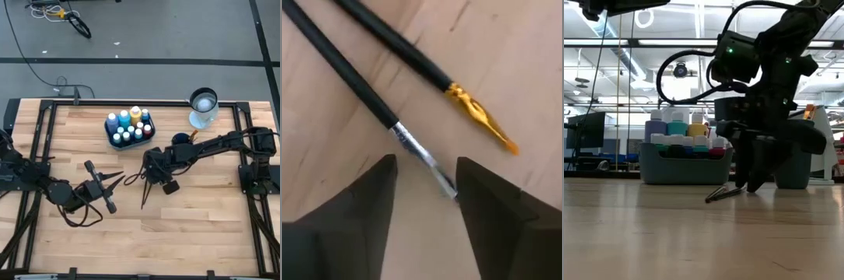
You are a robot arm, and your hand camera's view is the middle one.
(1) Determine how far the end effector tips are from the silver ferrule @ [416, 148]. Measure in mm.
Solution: 17
